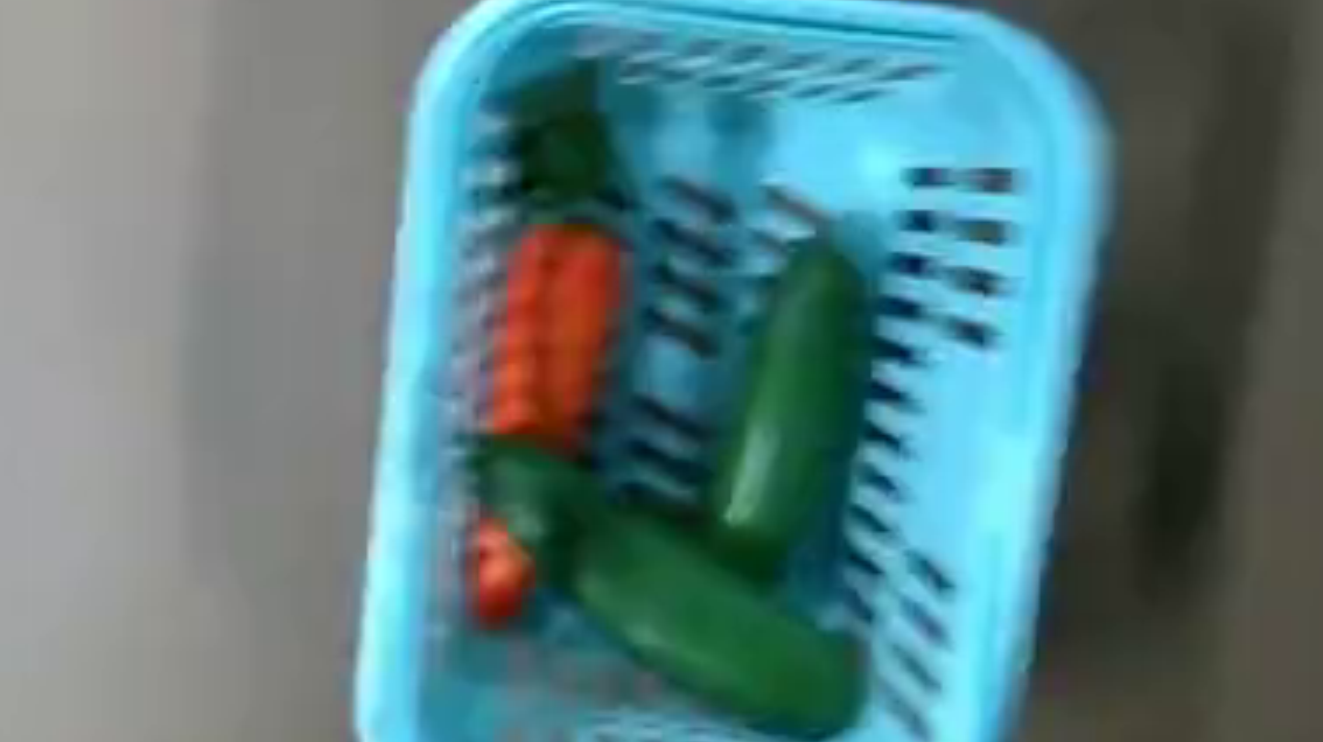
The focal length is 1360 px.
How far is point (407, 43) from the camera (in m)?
0.55
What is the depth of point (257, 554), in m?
0.58
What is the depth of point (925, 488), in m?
0.47
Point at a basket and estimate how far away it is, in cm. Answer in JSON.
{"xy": [768, 110], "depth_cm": 54.4}
